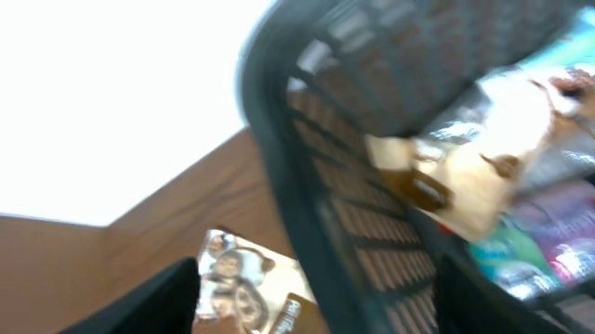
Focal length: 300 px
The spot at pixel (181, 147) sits 573 millimeters from the camera.
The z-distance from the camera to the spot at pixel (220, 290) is 451 millimeters.
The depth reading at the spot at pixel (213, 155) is 609 millimeters.
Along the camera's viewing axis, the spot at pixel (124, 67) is 402 millimeters out.
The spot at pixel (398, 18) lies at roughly 244 millimeters from the camera.
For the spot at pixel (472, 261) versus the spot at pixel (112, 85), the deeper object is the spot at pixel (112, 85).
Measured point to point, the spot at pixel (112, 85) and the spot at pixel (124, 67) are 38 millimeters apart.
